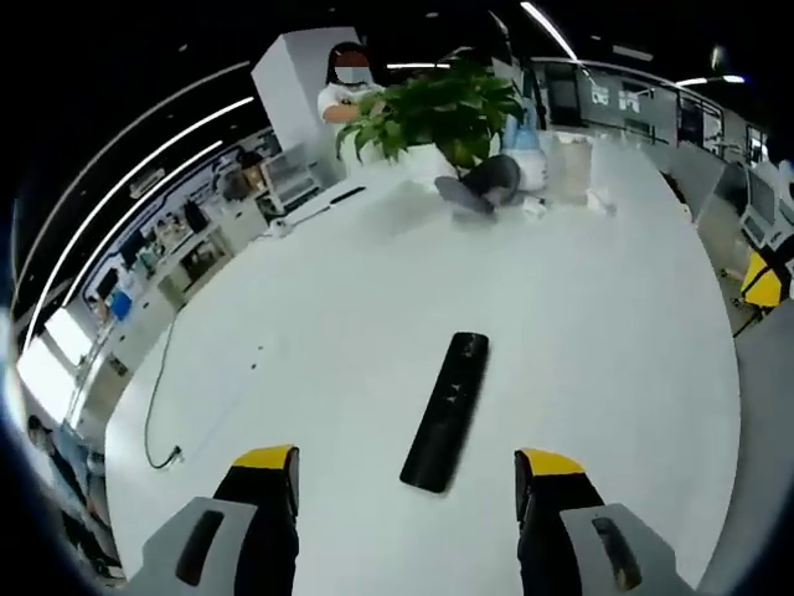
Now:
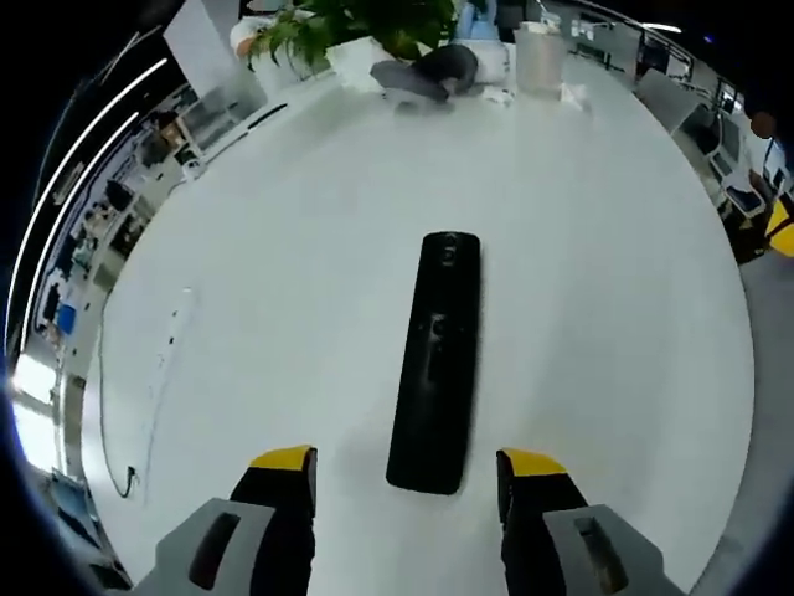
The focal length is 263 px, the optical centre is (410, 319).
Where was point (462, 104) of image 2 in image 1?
[505, 214]
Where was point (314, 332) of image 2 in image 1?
[371, 381]
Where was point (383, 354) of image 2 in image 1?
[414, 402]
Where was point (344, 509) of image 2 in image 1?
[362, 498]
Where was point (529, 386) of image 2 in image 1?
[505, 435]
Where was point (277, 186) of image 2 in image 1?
[354, 268]
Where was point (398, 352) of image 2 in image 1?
[424, 402]
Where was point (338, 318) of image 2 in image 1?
[388, 375]
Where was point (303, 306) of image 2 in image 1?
[366, 363]
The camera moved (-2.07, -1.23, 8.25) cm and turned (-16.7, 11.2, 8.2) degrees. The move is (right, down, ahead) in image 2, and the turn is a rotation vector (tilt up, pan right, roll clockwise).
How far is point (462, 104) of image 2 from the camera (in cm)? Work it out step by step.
Same point in image 1: (505, 214)
Lens distortion: too large to triangulate
Estimated depth ≈ 26.6 cm
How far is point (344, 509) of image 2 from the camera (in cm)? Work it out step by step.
Same point in image 1: (362, 498)
Lens distortion: too large to triangulate
Estimated depth ≈ 11.9 cm
